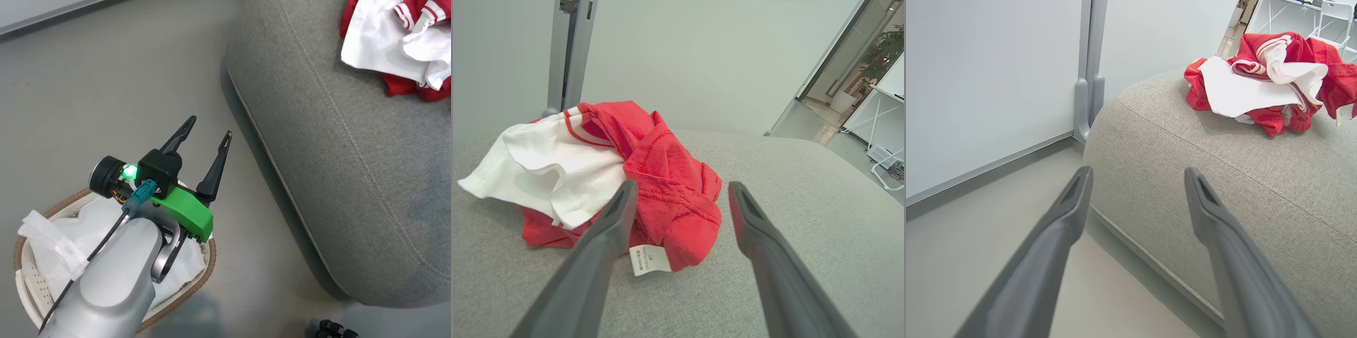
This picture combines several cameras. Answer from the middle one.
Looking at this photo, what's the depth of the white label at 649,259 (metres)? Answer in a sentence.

Measured from the camera, the white label at 649,259 is 0.188m away.

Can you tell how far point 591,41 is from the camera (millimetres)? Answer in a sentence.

Point 591,41 has a depth from the camera of 520mm.

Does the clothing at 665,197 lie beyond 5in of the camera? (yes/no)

Yes

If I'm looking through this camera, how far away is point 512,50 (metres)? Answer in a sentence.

The camera is separated from point 512,50 by 0.459m.

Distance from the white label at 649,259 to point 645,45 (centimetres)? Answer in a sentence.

In the real scene, point 645,45 and the white label at 649,259 are separated by 56.3cm, point to point.

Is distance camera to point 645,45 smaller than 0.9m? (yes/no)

Yes

